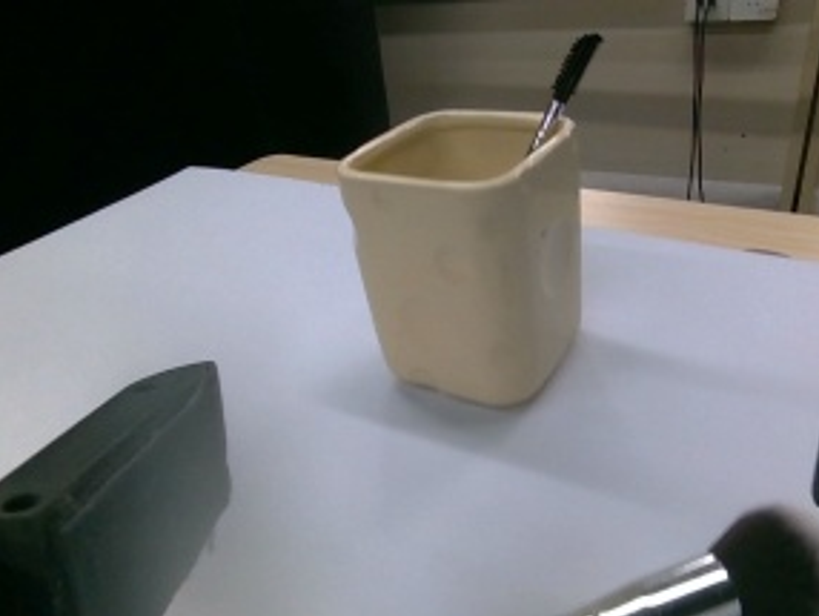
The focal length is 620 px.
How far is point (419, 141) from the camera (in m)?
0.28
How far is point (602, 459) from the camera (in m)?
0.25
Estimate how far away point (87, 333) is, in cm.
38.4
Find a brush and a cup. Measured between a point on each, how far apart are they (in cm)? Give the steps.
Brush: pixel (657, 608), depth ≈ 18.1 cm
Cup: pixel (473, 259), depth ≈ 22.9 cm
Offset in the image plane ≈ 12.1 cm
Depth offset = 22.9 - 18.1 = 4.8 cm
Distance = √(offset in the image plane² + depth offset²) = √(12.1² + 4.8²) = 13.0 cm
